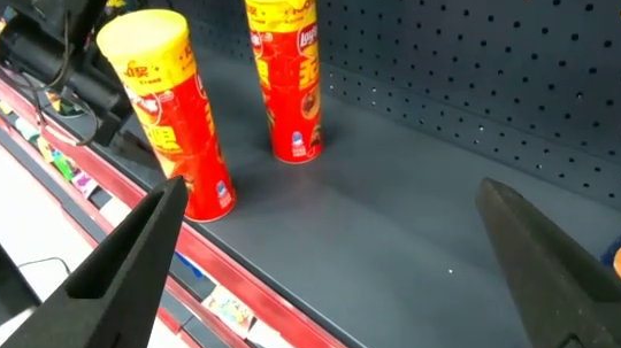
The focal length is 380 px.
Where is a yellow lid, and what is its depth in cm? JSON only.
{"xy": [143, 31], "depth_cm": 27.3}
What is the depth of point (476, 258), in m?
0.37
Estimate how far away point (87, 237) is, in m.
1.48
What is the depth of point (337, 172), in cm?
46.0
